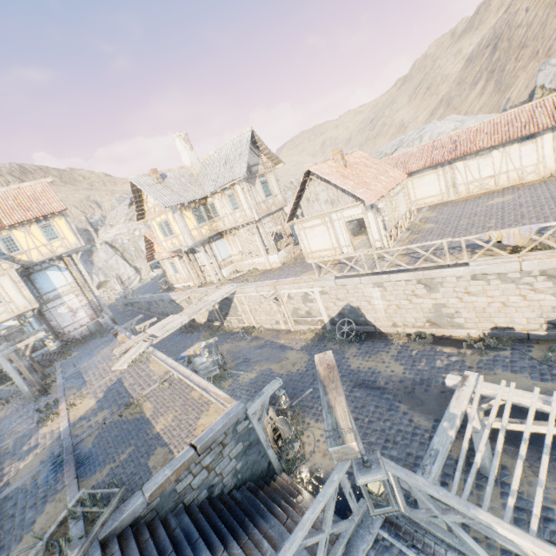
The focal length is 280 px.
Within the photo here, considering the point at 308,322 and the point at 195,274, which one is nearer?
the point at 308,322

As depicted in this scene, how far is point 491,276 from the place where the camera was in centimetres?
1065

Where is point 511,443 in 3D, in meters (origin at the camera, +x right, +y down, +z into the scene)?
(6.49, 4.61, 7.74)

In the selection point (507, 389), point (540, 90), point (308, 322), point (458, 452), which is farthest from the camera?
point (540, 90)

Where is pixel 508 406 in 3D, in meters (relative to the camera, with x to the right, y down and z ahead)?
(4.62, 2.57, 5.57)

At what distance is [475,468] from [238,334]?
17.3 meters

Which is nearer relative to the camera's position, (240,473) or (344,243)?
(240,473)

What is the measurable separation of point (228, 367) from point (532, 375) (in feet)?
46.1

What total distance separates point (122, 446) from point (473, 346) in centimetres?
1342

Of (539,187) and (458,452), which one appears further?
(539,187)

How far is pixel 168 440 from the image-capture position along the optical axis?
26.3 ft

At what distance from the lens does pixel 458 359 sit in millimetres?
11148

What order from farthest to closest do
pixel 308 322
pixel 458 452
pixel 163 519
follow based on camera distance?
pixel 308 322 > pixel 458 452 > pixel 163 519

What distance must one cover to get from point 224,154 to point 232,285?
1002cm

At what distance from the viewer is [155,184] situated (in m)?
20.8

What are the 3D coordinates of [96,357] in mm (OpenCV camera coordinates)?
(-11402, 5004, 17500)

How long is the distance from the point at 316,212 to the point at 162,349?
675 inches

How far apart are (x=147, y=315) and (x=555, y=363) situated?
32.8m

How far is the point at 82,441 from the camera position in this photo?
9.57 metres

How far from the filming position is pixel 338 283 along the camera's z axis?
14742 mm

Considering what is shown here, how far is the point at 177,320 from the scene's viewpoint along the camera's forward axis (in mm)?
17625

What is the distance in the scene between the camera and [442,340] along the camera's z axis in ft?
40.9

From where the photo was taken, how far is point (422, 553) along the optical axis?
391cm
